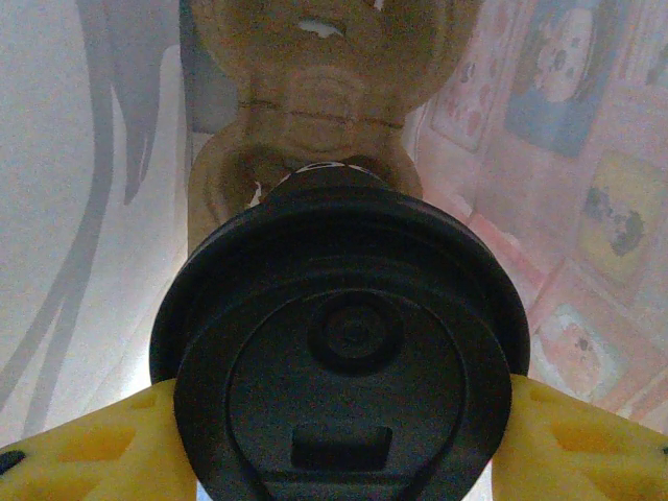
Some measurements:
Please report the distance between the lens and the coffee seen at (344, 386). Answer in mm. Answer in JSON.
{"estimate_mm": 79}

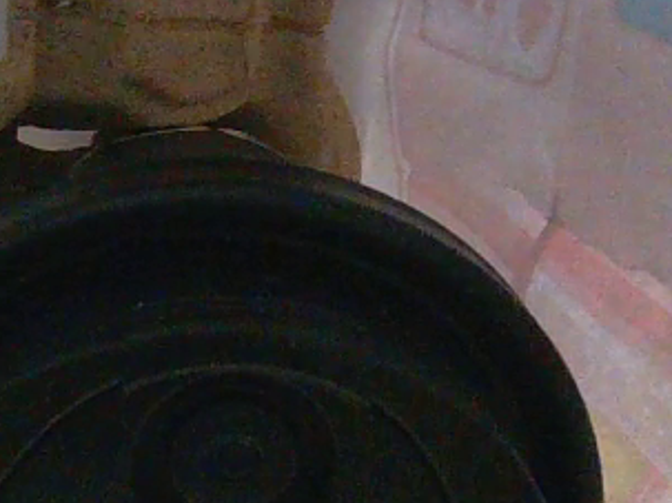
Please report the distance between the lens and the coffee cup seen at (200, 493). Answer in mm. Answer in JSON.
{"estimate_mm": 71}

